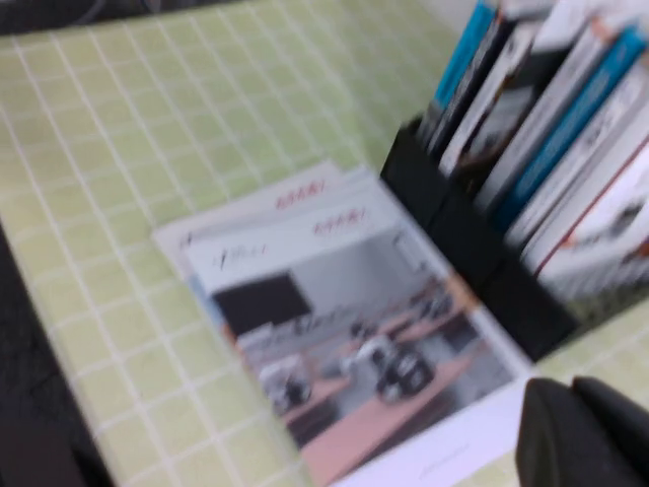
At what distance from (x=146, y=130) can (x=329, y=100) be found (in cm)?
19.7

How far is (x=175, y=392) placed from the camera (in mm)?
482

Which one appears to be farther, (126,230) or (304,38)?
(304,38)

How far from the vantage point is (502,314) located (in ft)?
1.83

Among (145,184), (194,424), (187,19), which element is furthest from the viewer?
(187,19)

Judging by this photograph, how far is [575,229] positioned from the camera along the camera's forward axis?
1.567 ft

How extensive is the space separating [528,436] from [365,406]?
39.1 cm

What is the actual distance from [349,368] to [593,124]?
262 millimetres

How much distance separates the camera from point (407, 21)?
2.497 feet

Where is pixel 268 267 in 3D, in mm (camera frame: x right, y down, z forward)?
(-43, 15, 547)

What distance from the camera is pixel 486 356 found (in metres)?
0.54

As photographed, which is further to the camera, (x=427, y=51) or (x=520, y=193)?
(x=427, y=51)

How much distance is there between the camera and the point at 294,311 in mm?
525

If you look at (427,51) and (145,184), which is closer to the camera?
(145,184)

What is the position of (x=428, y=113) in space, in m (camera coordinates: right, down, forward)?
(0.106, -0.130, 0.580)

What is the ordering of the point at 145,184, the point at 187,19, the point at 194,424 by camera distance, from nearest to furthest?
the point at 194,424, the point at 145,184, the point at 187,19

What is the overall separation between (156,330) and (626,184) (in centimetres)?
37.7

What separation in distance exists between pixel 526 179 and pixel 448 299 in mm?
126

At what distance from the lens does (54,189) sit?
0.56 metres

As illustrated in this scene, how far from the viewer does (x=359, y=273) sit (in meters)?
0.56

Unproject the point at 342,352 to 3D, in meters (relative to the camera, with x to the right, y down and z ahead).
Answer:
(0.022, 0.085, 0.512)

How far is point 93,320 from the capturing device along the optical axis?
0.50 meters

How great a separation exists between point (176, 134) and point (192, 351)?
0.759 ft
